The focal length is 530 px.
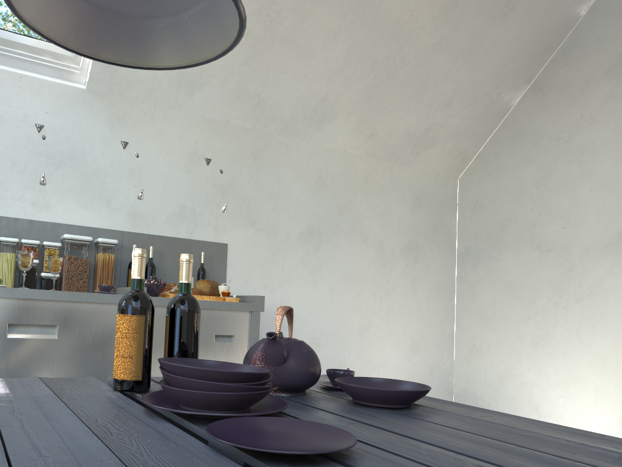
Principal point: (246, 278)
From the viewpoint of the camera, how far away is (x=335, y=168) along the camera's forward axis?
4.34m

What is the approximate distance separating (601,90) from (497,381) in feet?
7.88

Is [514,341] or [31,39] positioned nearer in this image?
[31,39]

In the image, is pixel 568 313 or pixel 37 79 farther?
pixel 568 313

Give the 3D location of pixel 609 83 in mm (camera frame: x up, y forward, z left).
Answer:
(1432, 3900, -2689)

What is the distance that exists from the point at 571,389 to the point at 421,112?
7.95 ft

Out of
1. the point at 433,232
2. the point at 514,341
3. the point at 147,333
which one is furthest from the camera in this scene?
the point at 433,232

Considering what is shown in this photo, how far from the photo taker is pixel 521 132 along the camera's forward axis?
4.50 m

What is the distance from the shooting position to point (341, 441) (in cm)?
82

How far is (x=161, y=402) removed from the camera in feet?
3.50

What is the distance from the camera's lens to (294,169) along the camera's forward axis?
4153mm

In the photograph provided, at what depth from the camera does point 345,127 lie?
422cm

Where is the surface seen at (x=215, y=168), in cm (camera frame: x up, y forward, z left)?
(80, 382, 21)

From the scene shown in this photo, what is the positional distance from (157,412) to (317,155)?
3.42 meters

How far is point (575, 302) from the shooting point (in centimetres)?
401

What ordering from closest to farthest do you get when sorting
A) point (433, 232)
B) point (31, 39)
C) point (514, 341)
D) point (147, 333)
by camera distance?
point (147, 333) < point (31, 39) < point (514, 341) < point (433, 232)

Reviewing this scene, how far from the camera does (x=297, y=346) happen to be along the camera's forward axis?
1.37 meters

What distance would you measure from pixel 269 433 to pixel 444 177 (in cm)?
463

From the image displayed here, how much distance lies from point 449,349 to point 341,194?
71.4 inches

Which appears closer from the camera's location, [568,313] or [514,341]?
[568,313]

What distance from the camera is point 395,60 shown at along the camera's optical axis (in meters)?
3.91

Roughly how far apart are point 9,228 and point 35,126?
0.66 meters

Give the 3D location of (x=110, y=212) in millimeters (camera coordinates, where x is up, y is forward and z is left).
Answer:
(431, 3451, 873)
